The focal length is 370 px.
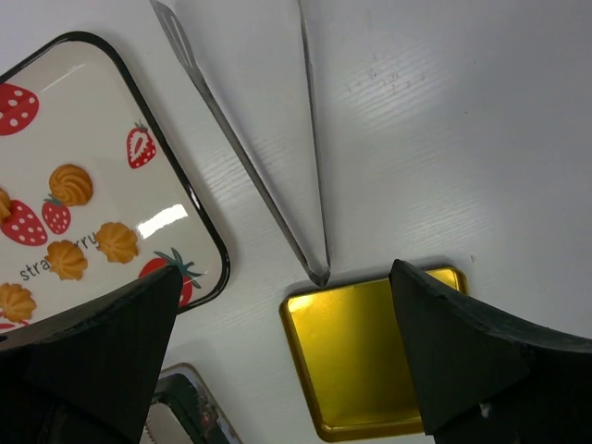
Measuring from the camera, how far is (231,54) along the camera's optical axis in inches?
12.11

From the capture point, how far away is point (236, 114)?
320 mm

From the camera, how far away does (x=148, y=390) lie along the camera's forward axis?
11.7cm

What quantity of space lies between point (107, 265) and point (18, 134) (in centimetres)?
15.0

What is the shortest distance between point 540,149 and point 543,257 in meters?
0.09

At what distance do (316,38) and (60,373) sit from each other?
0.966 ft

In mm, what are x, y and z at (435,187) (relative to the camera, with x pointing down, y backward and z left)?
(-32, -314, -119)

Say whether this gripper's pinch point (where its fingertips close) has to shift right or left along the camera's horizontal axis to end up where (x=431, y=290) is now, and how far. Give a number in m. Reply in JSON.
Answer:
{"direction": "right", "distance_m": 0.045}

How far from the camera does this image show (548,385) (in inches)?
2.22

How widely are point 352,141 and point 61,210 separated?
0.964 ft

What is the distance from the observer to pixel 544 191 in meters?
0.30

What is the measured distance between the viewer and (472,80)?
0.29m

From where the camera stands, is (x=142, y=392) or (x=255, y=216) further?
(x=255, y=216)

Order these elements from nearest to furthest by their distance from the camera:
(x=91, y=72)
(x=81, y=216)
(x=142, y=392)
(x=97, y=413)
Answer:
(x=97, y=413)
(x=142, y=392)
(x=91, y=72)
(x=81, y=216)

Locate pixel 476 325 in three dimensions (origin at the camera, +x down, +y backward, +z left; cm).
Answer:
(2.3, -8.3, -4.1)

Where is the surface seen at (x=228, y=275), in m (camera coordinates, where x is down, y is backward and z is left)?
(0.048, -0.346, 0.065)

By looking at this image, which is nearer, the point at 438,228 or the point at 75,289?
the point at 438,228

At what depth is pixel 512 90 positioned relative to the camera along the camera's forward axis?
287 mm

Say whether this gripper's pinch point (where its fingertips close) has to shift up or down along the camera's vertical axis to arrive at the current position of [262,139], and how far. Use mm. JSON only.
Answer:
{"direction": "up", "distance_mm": 95}

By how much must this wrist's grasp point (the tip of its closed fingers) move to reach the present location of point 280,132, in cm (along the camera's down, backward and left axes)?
(-9.9, -17.0, 1.0)

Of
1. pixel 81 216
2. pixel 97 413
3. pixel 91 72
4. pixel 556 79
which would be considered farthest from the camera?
pixel 81 216

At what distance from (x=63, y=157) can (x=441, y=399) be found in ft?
1.25

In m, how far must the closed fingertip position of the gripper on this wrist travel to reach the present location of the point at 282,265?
0.20

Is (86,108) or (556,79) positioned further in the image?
(86,108)

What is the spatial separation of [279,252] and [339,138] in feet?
0.39

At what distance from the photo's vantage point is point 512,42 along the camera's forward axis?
0.28m

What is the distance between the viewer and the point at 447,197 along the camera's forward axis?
0.32 metres
